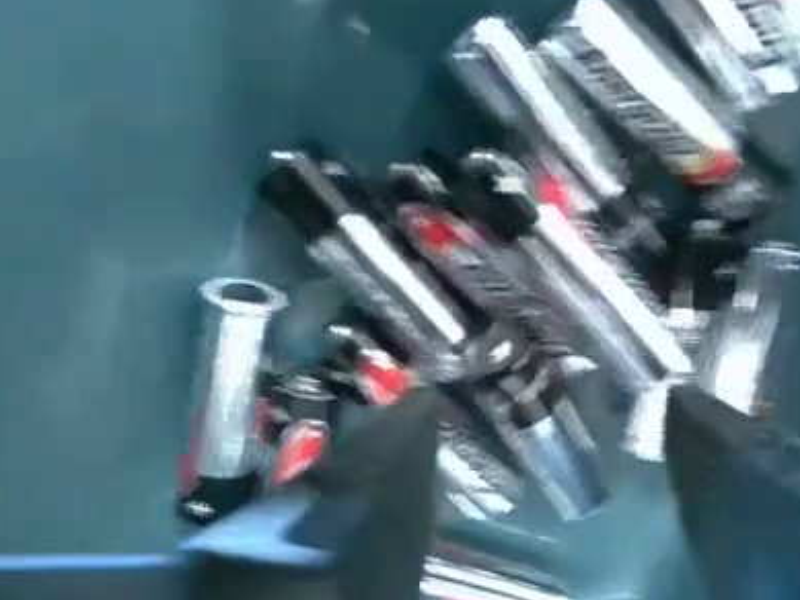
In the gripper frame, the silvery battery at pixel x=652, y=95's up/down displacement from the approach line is forty-eight millimetres up.
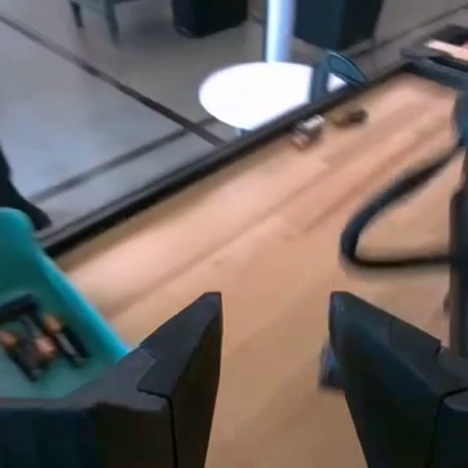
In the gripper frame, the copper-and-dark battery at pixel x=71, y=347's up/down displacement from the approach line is one hundred twenty-three millimetres down.
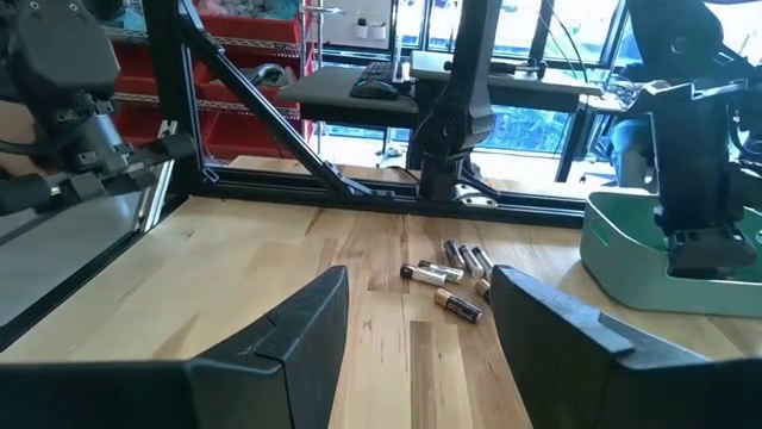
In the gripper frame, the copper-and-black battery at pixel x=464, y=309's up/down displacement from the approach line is one hundred fifty-seven millimetres down.
